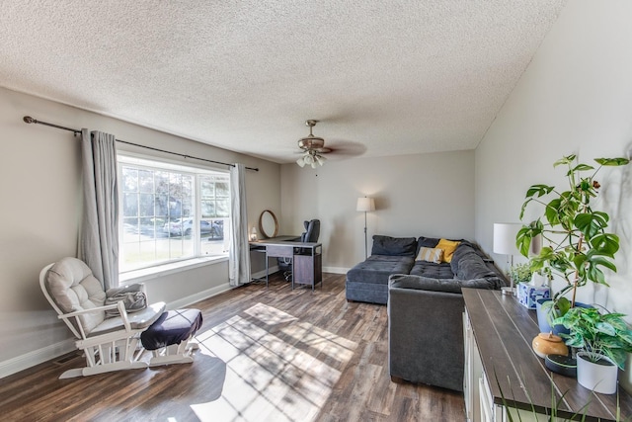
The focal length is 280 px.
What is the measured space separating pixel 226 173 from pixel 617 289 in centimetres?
480

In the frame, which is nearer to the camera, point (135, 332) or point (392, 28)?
point (392, 28)

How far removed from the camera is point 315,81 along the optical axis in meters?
2.34

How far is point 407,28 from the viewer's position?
1.67 meters

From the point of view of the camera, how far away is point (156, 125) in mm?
3510

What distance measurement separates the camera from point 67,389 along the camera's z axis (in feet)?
7.29

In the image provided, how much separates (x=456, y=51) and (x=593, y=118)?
3.36ft

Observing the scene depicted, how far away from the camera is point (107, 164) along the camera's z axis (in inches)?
118

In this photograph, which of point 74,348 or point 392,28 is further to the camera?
point 74,348

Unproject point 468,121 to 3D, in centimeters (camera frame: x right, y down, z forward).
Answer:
(186, -109, 344)

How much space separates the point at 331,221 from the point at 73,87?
4669 mm

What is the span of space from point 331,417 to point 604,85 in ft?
7.58

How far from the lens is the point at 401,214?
5617 mm

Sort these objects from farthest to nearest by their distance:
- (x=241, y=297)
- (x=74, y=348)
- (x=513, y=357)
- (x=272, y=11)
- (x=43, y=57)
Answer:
(x=241, y=297) → (x=74, y=348) → (x=43, y=57) → (x=272, y=11) → (x=513, y=357)

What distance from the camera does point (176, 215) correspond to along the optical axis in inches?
169

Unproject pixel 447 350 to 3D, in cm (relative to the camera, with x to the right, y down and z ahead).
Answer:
(98, 103, 210)

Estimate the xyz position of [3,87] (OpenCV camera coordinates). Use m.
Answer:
(-2.67, -1.05, 2.42)

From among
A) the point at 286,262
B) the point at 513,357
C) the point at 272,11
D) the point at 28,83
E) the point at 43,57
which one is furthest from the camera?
the point at 286,262

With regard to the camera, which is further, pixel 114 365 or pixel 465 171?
pixel 465 171

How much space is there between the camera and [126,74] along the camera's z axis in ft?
7.20

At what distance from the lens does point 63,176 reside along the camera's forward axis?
9.18 feet

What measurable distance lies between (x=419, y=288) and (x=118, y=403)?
240cm

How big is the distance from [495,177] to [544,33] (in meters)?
1.87
